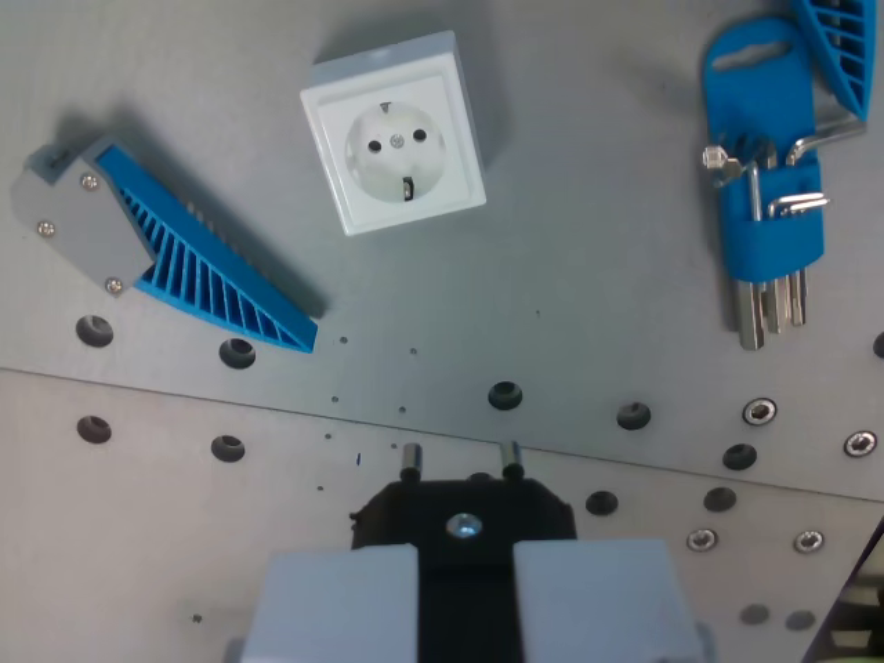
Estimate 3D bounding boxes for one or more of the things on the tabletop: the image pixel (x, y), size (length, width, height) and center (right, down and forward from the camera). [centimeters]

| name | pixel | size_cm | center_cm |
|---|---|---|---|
| white power socket | [394, 133] | [6.2, 5.9, 5.2] | [-1.7, -8.3, 34.2] |

